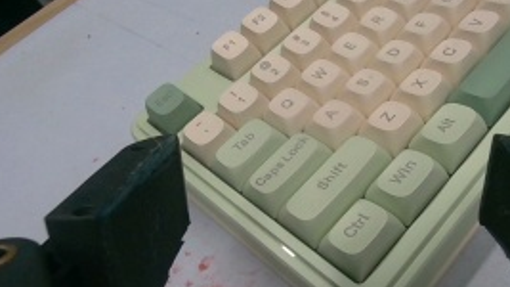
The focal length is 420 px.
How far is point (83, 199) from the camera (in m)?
0.075
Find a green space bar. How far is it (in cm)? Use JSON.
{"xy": [505, 69], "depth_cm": 14.5}
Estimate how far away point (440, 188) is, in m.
0.134
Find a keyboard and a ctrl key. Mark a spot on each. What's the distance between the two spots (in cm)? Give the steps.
Keyboard: at (398, 58), depth ≈ 16.0 cm
Ctrl key: at (356, 243), depth ≈ 12.1 cm
Gap in the image plane ≈ 6.9 cm
Depth gap = 16.0 - 12.1 = 3.9 cm
Distance = √(gap in the image plane² + depth gap²) = √(6.9² + 3.9²) = 7.9 cm
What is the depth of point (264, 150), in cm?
15.2
